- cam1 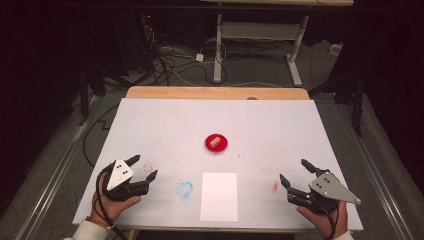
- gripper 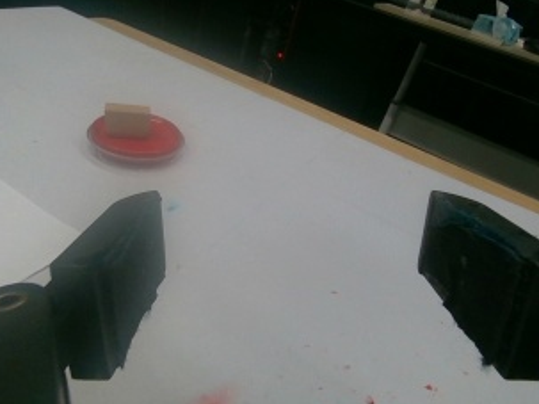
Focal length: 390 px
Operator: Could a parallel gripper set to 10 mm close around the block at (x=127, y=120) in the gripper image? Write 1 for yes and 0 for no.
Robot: 0
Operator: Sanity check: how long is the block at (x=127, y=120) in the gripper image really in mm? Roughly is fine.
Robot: about 38 mm
